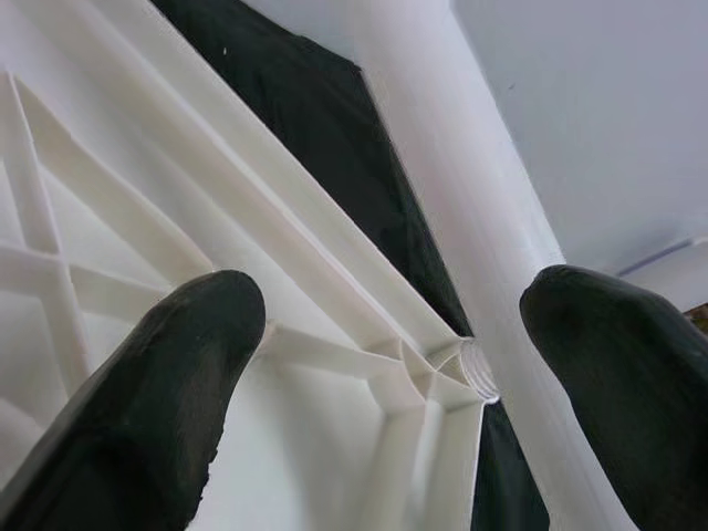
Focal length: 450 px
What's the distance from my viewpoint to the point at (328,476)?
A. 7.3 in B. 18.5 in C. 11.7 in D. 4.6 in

A

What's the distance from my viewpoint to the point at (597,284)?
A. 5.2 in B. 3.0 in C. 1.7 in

B

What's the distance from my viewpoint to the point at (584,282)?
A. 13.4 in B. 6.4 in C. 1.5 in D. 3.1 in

D

